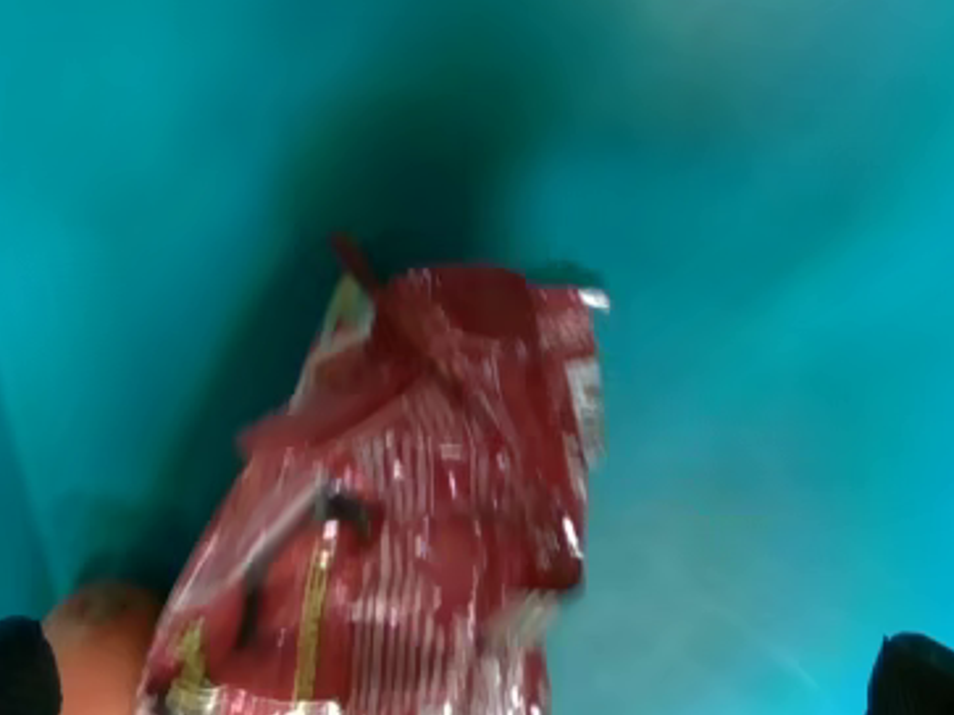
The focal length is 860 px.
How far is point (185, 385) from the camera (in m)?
0.152
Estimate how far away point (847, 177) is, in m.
0.130
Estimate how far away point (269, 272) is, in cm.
14.4
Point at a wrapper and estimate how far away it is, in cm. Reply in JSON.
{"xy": [342, 705], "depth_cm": 14.0}
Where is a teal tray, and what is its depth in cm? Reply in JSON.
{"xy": [892, 122], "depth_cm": 12.7}
